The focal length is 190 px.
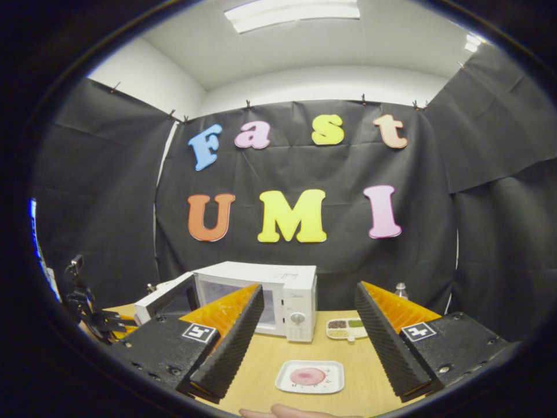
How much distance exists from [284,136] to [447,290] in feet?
4.506

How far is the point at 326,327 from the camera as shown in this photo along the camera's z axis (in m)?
0.531

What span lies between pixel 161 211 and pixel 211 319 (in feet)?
3.644

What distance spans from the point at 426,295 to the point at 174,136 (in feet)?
6.029

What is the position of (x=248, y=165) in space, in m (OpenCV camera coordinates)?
(-0.176, -0.283, 1.030)

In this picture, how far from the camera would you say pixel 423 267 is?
0.666 m

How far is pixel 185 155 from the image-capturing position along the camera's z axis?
40.91 inches

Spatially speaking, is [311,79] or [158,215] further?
[311,79]

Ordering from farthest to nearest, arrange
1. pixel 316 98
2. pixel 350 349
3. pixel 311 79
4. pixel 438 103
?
1. pixel 311 79
2. pixel 316 98
3. pixel 438 103
4. pixel 350 349

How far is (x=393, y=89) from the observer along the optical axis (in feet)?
3.639

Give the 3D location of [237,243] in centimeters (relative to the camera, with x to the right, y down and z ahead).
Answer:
(-21.9, 20.4, 94.9)

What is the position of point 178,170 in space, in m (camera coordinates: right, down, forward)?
(-0.636, -0.271, 1.022)

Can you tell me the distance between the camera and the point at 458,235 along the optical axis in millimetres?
595

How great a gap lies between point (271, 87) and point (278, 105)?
2.074 feet

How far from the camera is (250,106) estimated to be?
1.080 meters

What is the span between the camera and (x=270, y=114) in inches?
41.96

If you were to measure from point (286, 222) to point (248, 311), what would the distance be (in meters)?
0.822

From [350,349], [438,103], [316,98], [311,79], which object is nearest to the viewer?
[350,349]

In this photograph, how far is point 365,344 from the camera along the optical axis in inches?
14.88

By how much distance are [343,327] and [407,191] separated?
775 millimetres

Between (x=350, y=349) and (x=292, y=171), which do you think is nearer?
(x=350, y=349)

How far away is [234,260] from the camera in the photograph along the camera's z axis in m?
0.932
